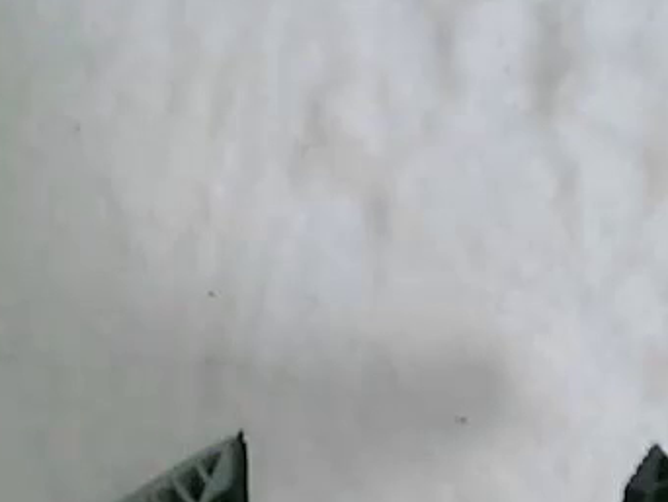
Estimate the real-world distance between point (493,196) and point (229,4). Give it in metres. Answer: 0.053
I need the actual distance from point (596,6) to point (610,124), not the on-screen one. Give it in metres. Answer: 0.018
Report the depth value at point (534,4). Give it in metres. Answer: 0.141
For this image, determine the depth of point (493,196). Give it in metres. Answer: 0.140
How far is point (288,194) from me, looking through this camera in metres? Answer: 0.143
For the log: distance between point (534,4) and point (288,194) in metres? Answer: 0.048
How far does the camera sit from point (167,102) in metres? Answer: 0.146
